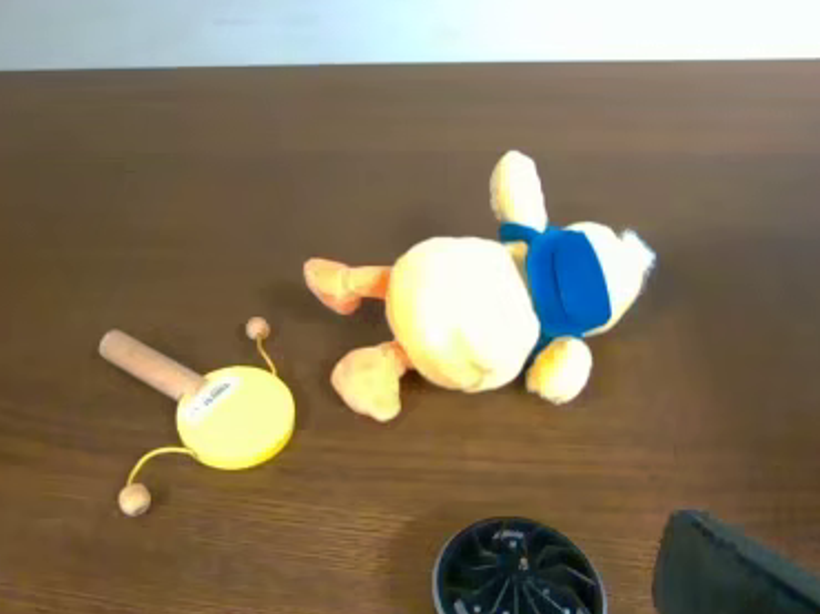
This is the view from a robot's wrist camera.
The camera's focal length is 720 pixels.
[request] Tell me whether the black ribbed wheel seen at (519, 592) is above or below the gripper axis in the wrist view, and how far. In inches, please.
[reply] Down by 4.1 in.
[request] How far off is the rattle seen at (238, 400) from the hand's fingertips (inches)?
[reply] 8.5 in.
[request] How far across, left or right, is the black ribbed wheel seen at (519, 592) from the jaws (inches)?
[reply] Right by 2.4 in.
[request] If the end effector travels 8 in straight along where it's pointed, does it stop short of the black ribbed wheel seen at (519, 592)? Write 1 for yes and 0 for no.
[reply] 0
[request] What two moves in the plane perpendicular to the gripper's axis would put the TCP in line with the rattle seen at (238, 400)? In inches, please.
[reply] Left by 1.4 in, down by 4.0 in.
